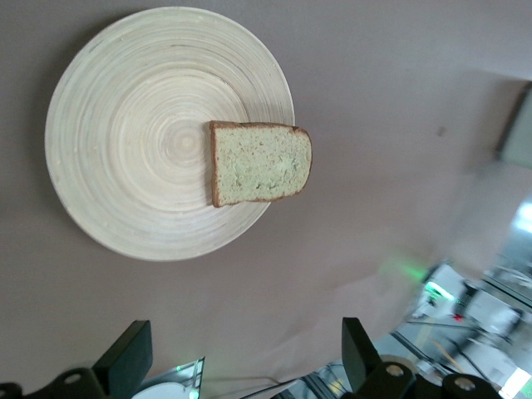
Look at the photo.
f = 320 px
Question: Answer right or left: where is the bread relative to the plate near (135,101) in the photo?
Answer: right

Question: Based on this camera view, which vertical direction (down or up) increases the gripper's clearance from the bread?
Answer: down

